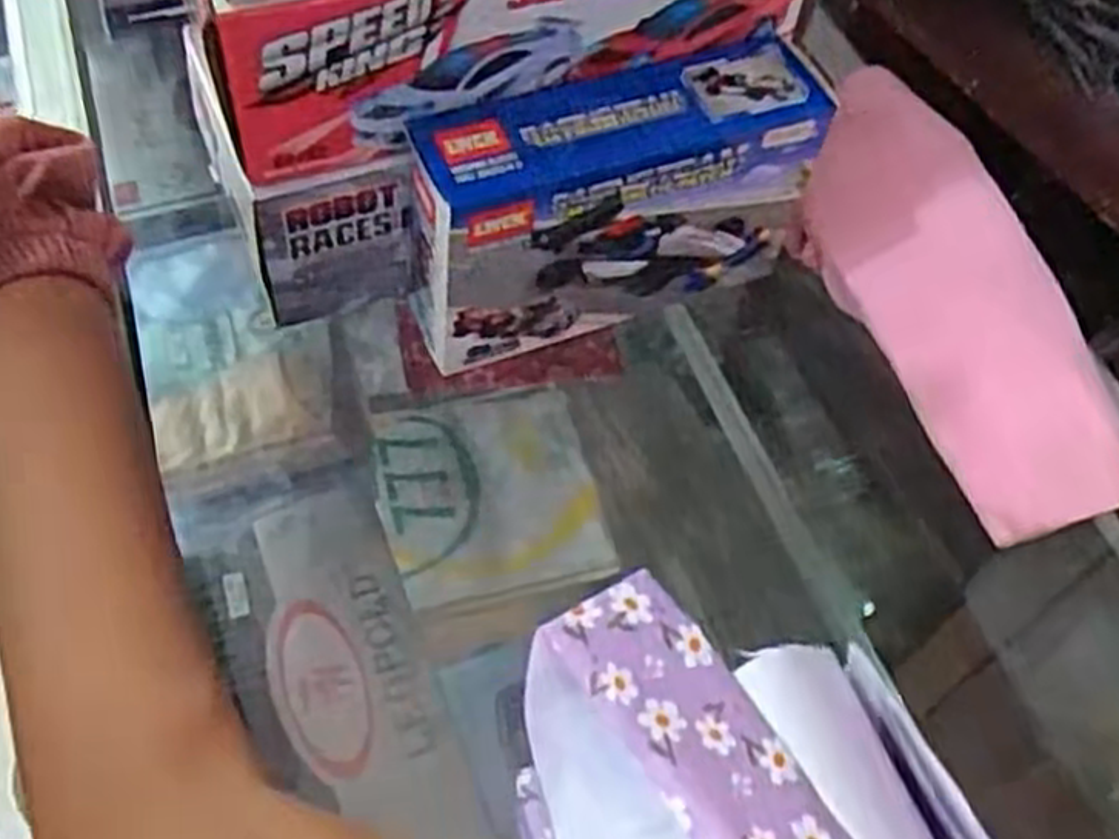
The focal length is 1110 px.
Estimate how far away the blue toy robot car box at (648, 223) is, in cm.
40.9
